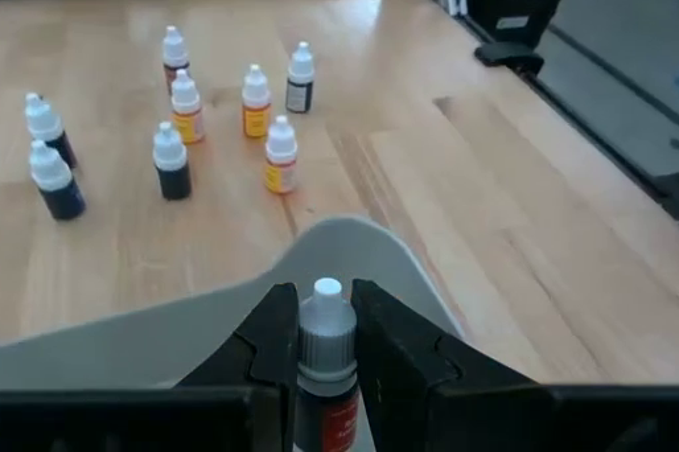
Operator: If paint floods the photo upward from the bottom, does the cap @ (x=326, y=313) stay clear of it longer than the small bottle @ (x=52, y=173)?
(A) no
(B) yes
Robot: (A)
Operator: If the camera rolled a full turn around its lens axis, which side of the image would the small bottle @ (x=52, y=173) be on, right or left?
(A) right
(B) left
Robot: (B)
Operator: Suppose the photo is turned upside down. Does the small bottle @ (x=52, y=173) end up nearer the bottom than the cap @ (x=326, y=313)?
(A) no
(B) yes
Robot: (B)
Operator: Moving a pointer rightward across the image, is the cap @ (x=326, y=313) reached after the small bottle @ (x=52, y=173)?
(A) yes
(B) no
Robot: (A)
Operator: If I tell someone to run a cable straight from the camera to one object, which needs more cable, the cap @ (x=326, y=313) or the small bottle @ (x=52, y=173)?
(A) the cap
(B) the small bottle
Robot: (B)
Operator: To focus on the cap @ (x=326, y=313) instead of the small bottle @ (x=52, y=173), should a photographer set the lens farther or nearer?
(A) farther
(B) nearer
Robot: (B)
